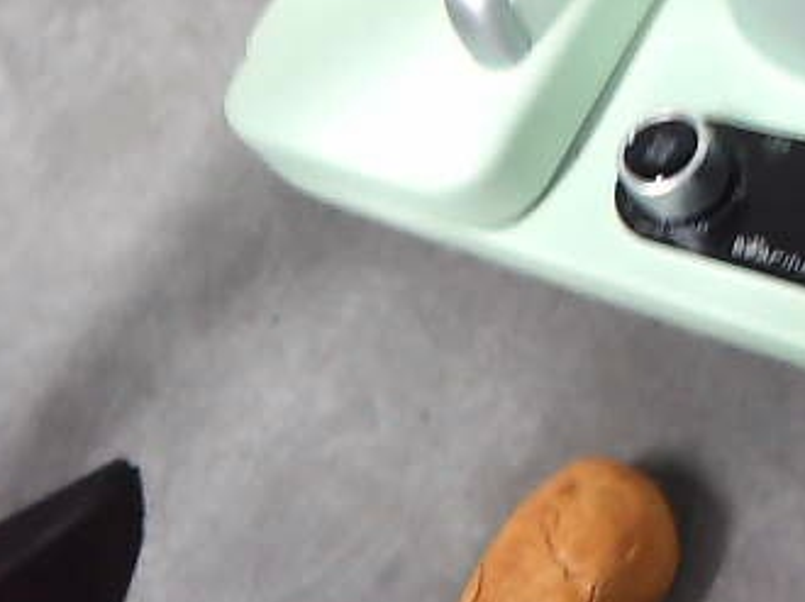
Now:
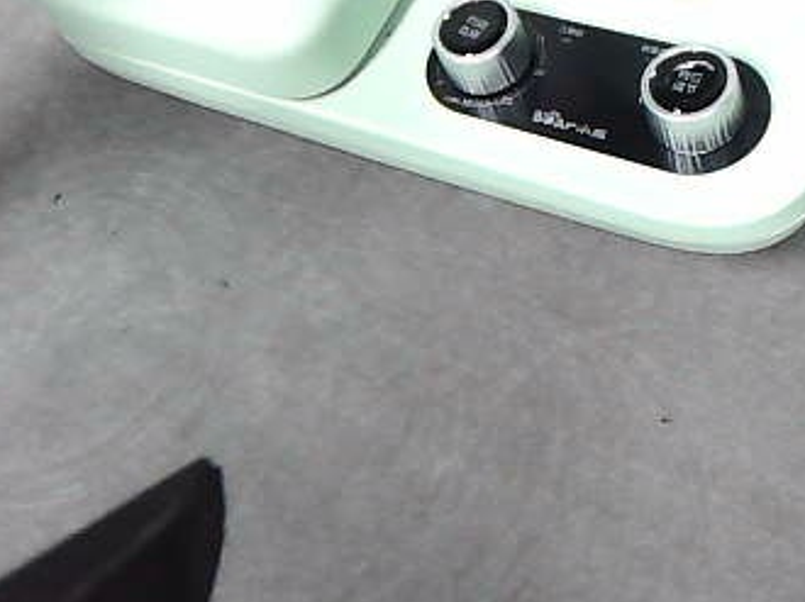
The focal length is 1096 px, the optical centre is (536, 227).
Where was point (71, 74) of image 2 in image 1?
[289, 194]
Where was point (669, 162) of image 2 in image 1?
out of view
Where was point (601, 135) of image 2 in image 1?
out of view
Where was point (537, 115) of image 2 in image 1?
[739, 243]
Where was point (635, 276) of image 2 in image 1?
out of view
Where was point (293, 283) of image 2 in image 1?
[493, 419]
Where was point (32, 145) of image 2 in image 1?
[255, 266]
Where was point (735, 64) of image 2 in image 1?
out of view
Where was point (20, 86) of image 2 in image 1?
[247, 206]
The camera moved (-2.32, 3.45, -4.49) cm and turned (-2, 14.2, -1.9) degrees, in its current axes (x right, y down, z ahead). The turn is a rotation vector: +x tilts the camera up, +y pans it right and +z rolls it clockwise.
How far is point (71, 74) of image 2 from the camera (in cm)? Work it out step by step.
Match in image 1: (289, 194)
Lens distortion: small
With the camera's turn undone = (289, 194) rotated by (2, -14.2, 1.9) degrees = (-19, 137)
Shift in x = -19 - 71 = -90 px
Pixels from centre = -19 - 536 = -555 px
Depth = (focal length * move right - pixels from centre * move ahead) / shift = (1096 * (-2.32) - (-555) * (-4.49)) / (-90) = (-2542.72 - 2491.95) / (-90) = -5034.67 / (-90) = 55.9 cm
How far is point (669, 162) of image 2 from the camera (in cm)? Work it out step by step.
Match in image 1: out of view, so can't triangulate
Depth by eye: about 37.7 cm
